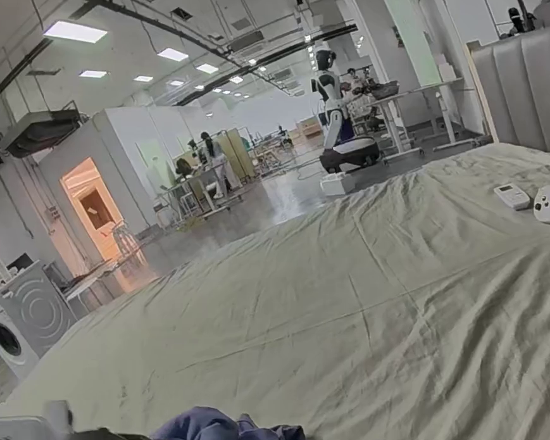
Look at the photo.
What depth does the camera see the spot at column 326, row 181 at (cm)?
about 363.8 centimeters
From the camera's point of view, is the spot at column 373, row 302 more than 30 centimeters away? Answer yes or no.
yes
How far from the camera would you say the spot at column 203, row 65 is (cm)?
about 760.3 centimeters
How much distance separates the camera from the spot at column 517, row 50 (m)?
about 0.796 meters
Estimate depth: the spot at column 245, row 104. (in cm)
about 753.2 centimeters
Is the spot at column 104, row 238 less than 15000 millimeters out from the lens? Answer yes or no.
yes
